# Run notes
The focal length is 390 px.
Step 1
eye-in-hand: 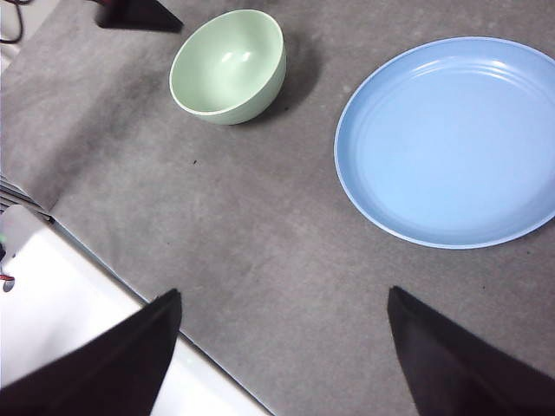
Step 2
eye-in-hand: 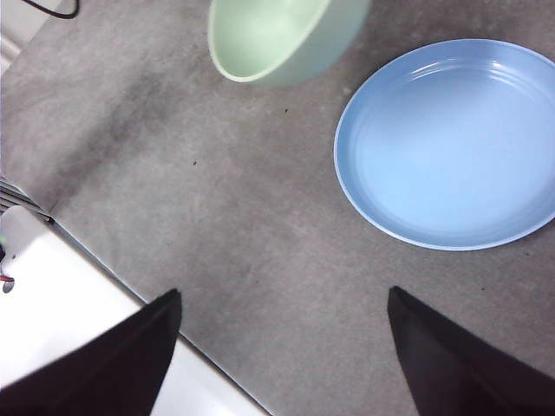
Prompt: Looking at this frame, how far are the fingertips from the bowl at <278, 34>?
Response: 31.2 cm

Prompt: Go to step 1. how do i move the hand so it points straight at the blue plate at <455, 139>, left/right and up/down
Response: Right by 15.3 cm; up by 0.1 cm

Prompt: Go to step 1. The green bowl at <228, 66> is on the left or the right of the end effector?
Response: Left

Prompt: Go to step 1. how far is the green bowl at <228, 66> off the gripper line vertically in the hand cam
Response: Up by 5.9 cm

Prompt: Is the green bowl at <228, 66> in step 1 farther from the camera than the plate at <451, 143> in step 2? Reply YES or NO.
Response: YES

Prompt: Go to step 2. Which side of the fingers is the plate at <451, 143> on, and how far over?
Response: Right by 14.9 cm

